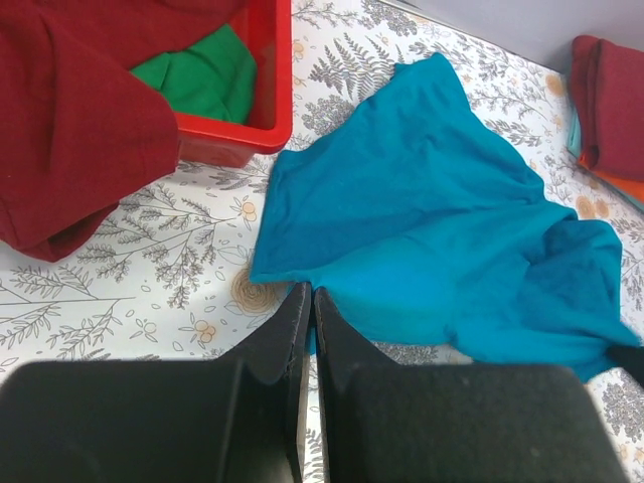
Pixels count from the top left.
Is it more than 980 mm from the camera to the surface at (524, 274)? No
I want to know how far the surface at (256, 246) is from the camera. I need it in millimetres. 337 mm
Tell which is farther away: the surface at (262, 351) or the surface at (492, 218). The surface at (492, 218)
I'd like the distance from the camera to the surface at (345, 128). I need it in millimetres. 394 mm
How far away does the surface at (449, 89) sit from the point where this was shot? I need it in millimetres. 471 mm
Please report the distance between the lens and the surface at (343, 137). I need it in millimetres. 389 mm
